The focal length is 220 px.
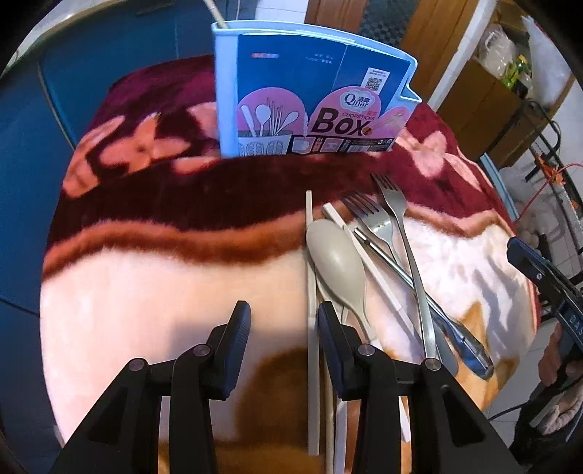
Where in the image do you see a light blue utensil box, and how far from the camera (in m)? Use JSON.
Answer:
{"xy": [313, 95], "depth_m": 0.129}

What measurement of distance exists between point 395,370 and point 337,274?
68 mm

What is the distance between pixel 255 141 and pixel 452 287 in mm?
204

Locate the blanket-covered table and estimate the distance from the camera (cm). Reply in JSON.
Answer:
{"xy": [164, 291], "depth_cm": 12.1}

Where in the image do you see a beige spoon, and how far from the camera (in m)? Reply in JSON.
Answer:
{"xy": [338, 259], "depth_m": 0.127}

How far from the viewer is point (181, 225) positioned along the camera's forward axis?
0.14 metres

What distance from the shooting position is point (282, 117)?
0.14 metres

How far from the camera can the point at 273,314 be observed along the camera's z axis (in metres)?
0.13

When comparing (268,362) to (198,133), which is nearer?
(268,362)

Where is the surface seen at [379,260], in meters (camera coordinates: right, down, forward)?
(0.065, 0.008, 0.150)

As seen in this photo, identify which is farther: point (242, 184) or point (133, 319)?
point (242, 184)

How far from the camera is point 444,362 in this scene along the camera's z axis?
4.80 inches

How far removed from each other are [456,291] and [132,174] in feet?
0.97

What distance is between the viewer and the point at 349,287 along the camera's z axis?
0.408 feet

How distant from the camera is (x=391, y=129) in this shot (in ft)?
0.60

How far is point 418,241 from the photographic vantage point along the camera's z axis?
163mm

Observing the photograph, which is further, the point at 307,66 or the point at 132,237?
the point at 132,237

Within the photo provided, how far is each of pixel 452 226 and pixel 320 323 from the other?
0.564ft

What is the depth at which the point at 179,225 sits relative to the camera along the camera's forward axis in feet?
0.46

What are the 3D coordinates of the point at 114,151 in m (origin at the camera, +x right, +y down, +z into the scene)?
(-0.182, -0.103, 0.169)
